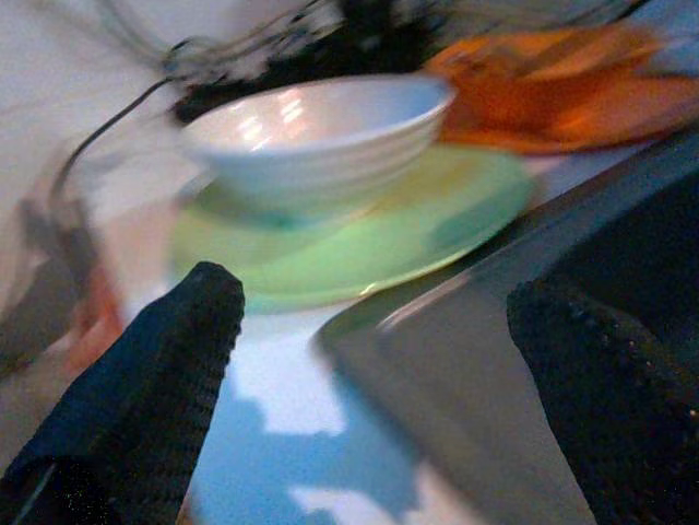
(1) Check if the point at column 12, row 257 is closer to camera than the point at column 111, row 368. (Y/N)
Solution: N
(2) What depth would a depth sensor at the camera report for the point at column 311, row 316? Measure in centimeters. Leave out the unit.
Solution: 21.1
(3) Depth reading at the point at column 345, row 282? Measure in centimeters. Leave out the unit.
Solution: 21.7
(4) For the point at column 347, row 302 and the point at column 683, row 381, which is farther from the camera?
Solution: point at column 347, row 302
